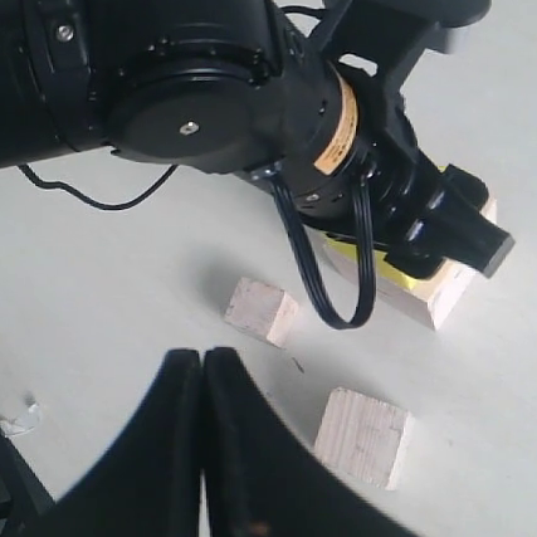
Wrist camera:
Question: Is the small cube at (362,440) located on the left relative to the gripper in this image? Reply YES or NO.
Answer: NO

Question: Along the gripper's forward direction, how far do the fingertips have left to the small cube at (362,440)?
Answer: 8.8 inches

